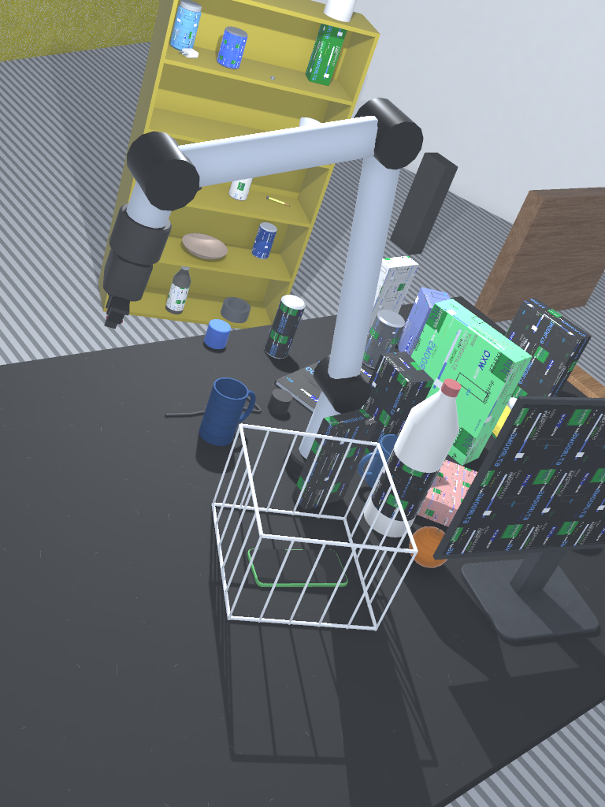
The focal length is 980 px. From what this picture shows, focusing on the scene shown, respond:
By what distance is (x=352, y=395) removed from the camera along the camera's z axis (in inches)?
66.52

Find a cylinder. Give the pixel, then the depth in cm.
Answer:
[217,334], 202.9 cm

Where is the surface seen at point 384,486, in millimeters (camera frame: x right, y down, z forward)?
(142, 145, 1701)

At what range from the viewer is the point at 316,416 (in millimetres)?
1743

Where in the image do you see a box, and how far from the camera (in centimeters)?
(395,393), 182.8 centimeters

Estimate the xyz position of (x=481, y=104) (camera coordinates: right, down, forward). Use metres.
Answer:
(0.970, -1.618, 5.289)

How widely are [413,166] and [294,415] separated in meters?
3.97

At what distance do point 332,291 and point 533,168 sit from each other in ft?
5.90

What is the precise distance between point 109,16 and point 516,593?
488.6cm

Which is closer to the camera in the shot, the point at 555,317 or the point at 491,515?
the point at 491,515

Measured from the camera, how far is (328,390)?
168.7cm

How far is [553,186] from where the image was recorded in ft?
17.29

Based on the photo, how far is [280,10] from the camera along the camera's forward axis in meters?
2.96

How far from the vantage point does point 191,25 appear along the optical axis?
3024 millimetres

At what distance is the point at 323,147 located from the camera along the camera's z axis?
4.419 feet

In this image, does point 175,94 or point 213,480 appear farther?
point 175,94

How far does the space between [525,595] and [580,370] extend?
6.897 ft

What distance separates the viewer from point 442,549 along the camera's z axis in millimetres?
1514

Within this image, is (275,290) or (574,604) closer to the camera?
(574,604)
